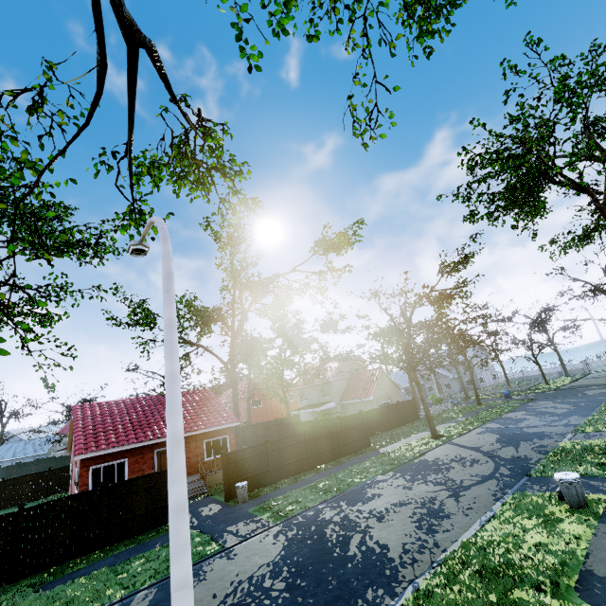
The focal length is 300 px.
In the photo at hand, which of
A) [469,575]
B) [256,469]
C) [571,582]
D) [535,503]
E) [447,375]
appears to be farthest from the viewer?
[447,375]

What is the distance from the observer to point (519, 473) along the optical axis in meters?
13.4

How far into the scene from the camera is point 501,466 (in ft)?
48.3

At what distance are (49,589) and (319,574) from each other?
9.20m

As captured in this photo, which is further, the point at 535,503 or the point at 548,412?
the point at 548,412

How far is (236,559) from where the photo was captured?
10.4 metres

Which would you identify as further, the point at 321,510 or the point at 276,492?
the point at 276,492

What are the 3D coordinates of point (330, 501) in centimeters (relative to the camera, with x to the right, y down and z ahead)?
(132, 939, 1434)

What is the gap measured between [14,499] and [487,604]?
37982 millimetres

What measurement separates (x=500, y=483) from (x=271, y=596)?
10250mm

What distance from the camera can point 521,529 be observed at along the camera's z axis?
8727mm

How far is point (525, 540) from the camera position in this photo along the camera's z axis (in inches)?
322

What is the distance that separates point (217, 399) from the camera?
1069 inches

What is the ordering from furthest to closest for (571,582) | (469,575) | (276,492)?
(276,492) → (469,575) → (571,582)

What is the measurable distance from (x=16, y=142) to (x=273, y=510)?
1598 centimetres

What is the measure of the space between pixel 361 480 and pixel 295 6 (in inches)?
761

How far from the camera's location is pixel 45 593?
10.1 m

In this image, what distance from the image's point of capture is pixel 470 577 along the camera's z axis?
6.99 metres

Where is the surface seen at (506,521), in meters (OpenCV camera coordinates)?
(6.31, 6.78, 9.41)

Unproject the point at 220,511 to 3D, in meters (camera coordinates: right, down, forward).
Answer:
(-4.18, 10.54, 15.30)

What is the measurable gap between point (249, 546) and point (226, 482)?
243 inches

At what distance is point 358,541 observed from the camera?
1004 cm

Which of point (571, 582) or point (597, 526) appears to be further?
point (597, 526)
